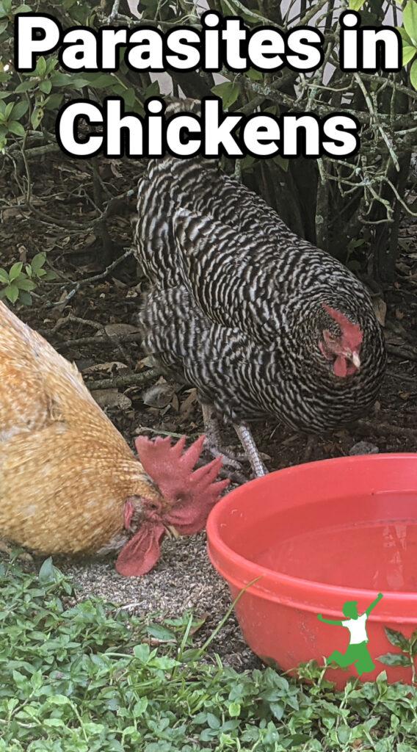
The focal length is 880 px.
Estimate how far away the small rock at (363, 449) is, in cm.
434.4
